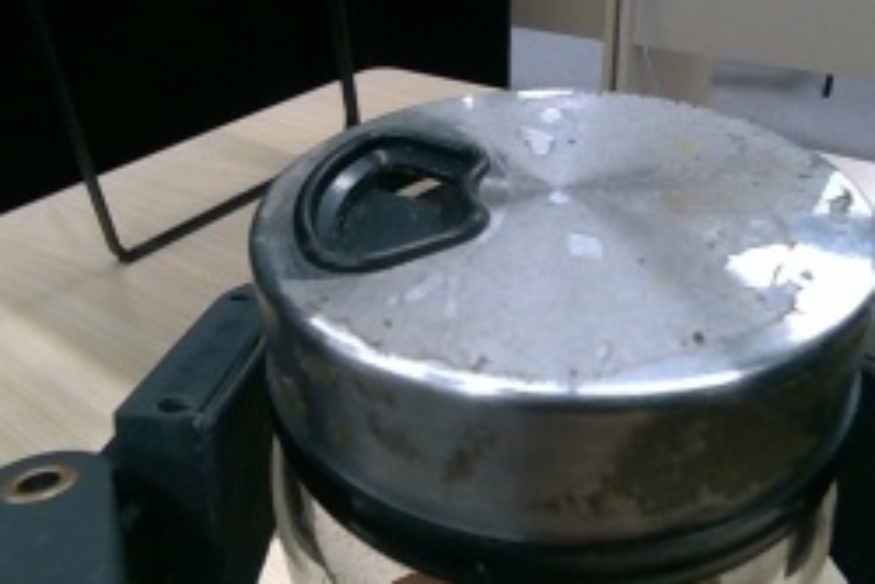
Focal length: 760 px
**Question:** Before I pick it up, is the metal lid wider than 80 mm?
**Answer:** No.

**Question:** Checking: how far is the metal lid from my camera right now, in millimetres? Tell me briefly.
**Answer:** Relative to the camera, the metal lid sits at a depth of 57 mm.

